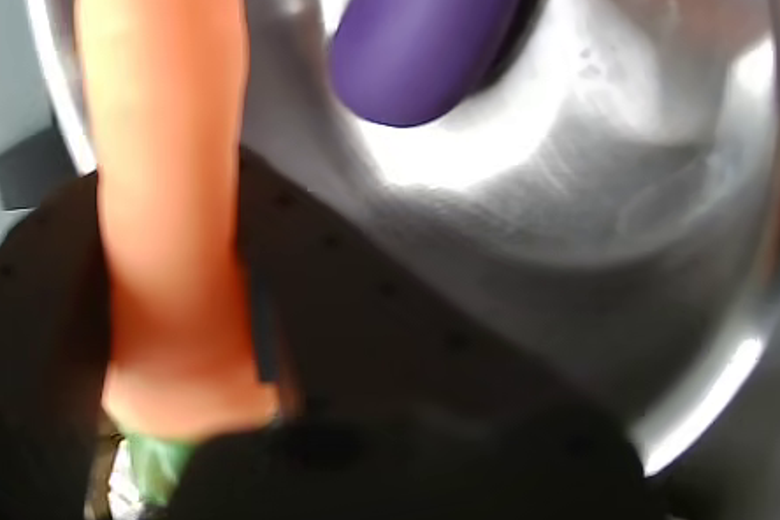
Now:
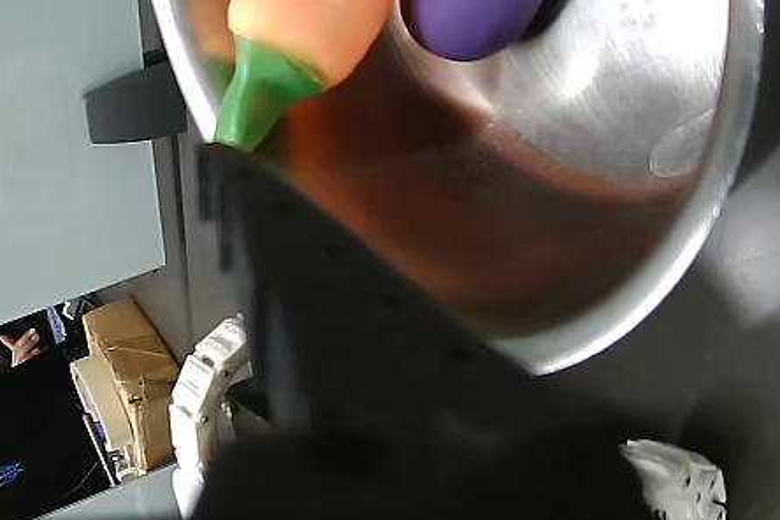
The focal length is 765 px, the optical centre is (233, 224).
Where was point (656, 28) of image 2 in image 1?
[622, 78]
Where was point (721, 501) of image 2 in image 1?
out of view
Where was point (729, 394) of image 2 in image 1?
[708, 452]
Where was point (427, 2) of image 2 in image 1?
[361, 65]
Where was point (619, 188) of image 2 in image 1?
[584, 254]
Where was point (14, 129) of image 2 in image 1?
out of view
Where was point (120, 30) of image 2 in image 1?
[24, 87]
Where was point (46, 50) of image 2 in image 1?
out of view
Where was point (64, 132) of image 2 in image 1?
out of view
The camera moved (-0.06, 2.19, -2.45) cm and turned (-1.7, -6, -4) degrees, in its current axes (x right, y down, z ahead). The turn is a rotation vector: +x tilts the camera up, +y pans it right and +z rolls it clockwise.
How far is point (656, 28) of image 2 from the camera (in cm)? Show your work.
Match in image 1: (622, 78)
Lens distortion: too large to triangulate
Depth ≈ 18.9 cm
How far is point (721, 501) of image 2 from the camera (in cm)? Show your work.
Match in image 1: out of view, so can't triangulate
Depth ≈ 20.7 cm
